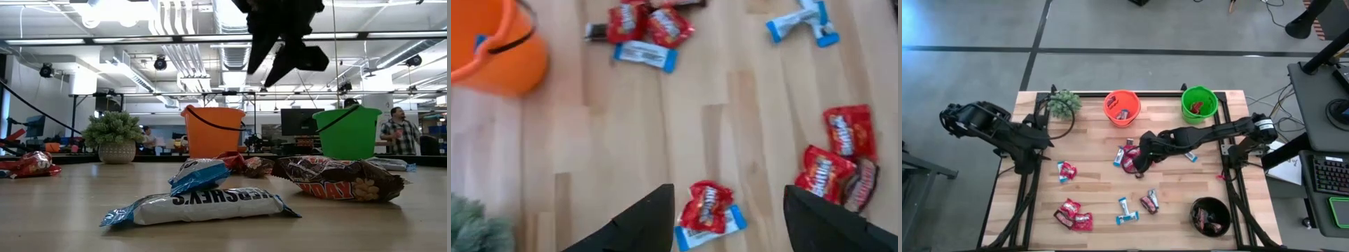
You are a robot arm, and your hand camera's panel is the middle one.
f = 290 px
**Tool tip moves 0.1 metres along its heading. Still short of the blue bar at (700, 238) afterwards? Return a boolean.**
True

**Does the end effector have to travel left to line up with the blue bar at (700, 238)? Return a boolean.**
True

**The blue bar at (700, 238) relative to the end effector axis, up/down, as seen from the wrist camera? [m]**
Down 0.191 metres.

